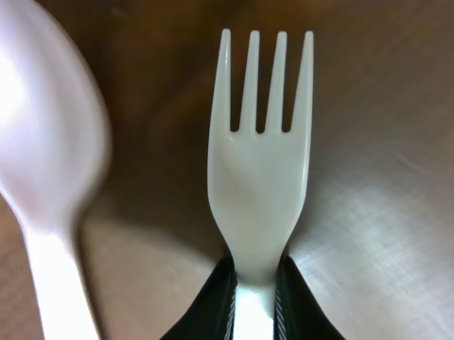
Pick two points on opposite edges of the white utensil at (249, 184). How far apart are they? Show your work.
Actual span ≈ 2.7 cm
Opposite edges: (208, 182), (306, 187)
Span in the image = sqrt((306 - 208)^2 + (187 - 182)^2) = 98 px
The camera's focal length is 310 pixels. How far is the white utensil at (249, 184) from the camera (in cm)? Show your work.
Depth = focal length * actual span / span in the image = 310 * 2.7 / 98 = 8.5 cm
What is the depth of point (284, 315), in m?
0.064
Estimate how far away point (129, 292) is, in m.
0.106
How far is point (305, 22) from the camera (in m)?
0.072
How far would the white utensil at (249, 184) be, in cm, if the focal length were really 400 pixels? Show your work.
Depth = focal length * actual span / span in the image = 400 * 2.7 / 98 = 11.0 cm
